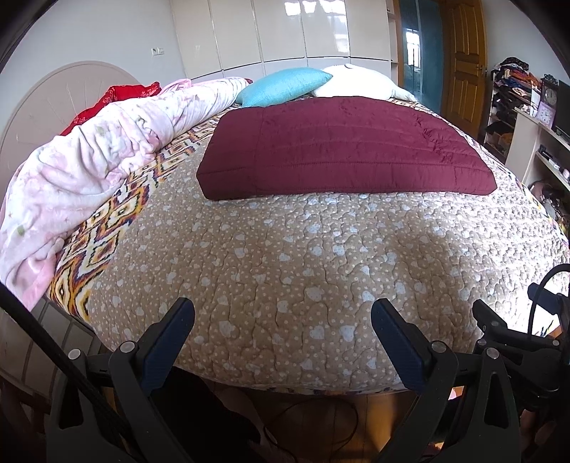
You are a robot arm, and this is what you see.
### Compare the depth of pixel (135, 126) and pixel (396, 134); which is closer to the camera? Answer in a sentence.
For pixel (135, 126) versus pixel (396, 134), closer to the camera is pixel (396, 134).

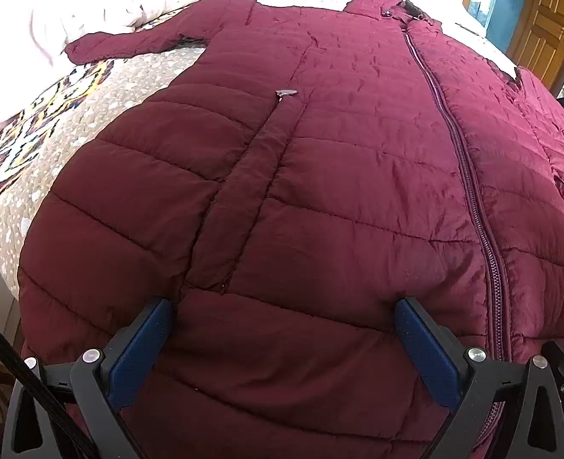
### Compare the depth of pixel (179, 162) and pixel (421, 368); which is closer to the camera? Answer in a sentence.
For pixel (179, 162) versus pixel (421, 368), closer to the camera is pixel (421, 368).

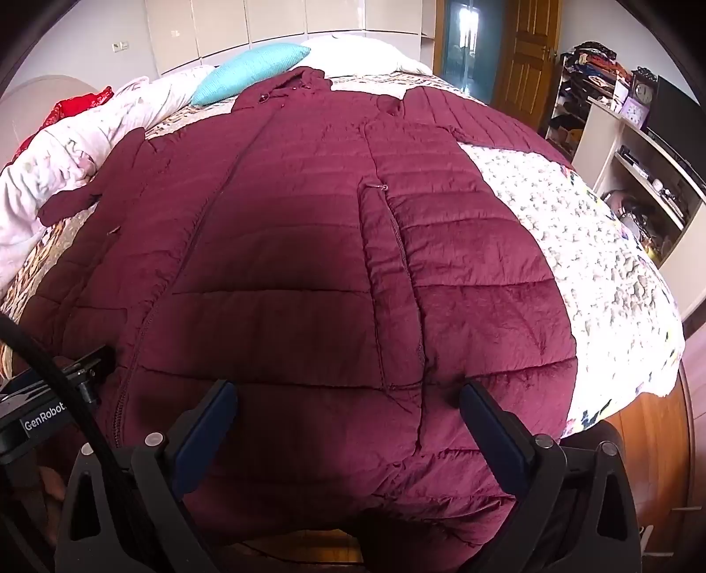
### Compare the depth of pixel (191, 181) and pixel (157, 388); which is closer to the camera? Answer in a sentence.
For pixel (191, 181) versus pixel (157, 388), closer to the camera is pixel (157, 388).

